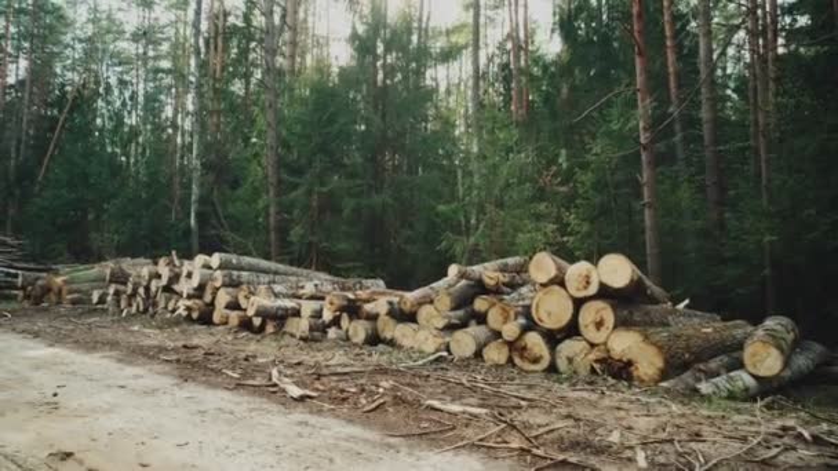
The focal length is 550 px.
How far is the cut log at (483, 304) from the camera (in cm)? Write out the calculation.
Edges: (476, 313), (495, 295)
Physical span ≈ 35.2 cm
Span in the image = √((495 − 476)² + (313 − 295)²) = 26 px
Depth = focal length × physical span / span in the image = 550 × 35.2 / 26 = 744.6 cm
